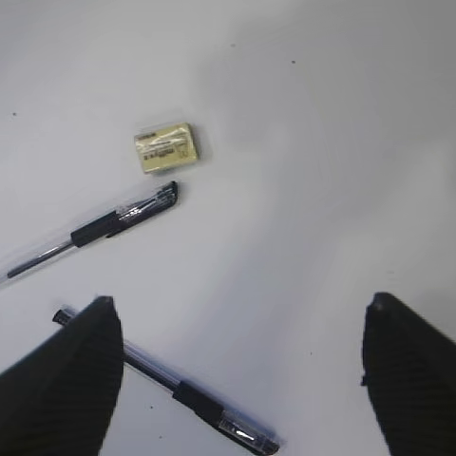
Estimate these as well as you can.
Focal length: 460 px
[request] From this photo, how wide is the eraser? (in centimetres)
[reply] It's about 3.3 centimetres across.
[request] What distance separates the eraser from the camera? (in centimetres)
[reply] The camera is 26.3 centimetres from the eraser.
